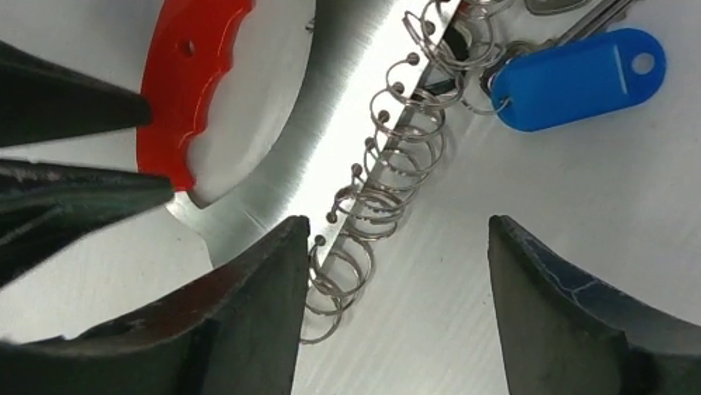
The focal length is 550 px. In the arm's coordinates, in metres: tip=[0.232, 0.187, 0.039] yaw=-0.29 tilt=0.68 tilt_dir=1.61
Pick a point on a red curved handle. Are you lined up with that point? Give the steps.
Red curved handle: pixel (207, 3)
Spot straight below the gripper: (424, 191)
Error right in the picture: about -0.071 m
Error up in the picture: about 0.059 m
Picture right, in the arm's axes = (cos(yaw), sin(yaw)) = (cos(-0.29), sin(-0.29)) = (0.958, -0.286)
Picture up, in the arm's axes = (-sin(yaw), cos(yaw)) = (0.286, 0.958)
Move = error right * picture right + error up * picture up = -0.071 * (0.958, -0.286) + 0.059 * (0.286, 0.958) = (-0.051, 0.077) m
Target = tip + move = (0.232, 0.187) + (-0.051, 0.077) = (0.181, 0.264) m
Distance to move = sqrt((-0.051)^2 + 0.077^2) = 0.092 m
Lined up (within 0.02 m)? 0.092 >= 0.02, so no
